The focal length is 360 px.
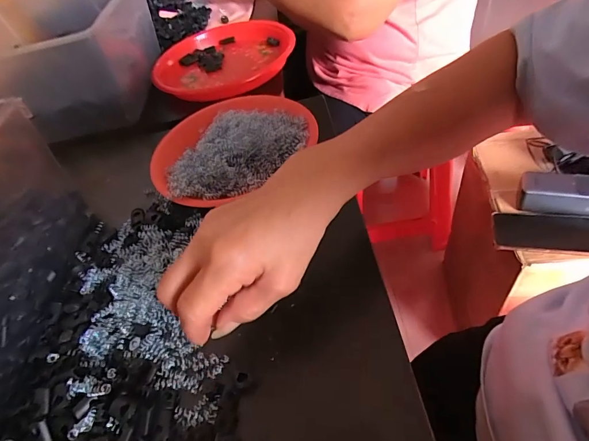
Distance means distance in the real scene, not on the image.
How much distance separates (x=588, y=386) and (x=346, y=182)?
0.712 feet

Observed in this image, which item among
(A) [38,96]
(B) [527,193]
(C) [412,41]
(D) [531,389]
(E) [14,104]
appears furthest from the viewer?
(C) [412,41]

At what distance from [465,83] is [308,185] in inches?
6.42

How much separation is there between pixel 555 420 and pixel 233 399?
9.21 inches

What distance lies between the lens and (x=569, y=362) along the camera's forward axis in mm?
266

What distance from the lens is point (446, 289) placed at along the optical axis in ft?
3.694

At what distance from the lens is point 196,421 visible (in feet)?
0.818

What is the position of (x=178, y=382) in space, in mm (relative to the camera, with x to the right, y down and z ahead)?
(-87, 123, 272)

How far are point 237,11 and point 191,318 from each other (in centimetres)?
79.6

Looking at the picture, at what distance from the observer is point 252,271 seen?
21.5 centimetres

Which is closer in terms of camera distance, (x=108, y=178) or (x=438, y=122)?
(x=438, y=122)

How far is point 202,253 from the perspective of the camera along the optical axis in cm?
22.4

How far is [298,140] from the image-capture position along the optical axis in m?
0.408

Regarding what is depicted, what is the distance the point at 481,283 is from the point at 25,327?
0.798m

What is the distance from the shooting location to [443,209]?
1069 millimetres

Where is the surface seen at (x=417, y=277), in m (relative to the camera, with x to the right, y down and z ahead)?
(0.384, 0.176, 1.121)

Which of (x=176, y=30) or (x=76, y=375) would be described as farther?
(x=176, y=30)

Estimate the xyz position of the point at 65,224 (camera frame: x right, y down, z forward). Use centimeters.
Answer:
(-24.5, 0.4, 38.7)

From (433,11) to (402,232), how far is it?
59.3 centimetres

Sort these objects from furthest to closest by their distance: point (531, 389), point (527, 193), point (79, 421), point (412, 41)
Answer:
point (412, 41) > point (527, 193) > point (531, 389) > point (79, 421)

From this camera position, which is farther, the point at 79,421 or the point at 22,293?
the point at 22,293

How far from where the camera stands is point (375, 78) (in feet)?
2.522

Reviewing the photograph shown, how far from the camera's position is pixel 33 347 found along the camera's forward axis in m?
0.310
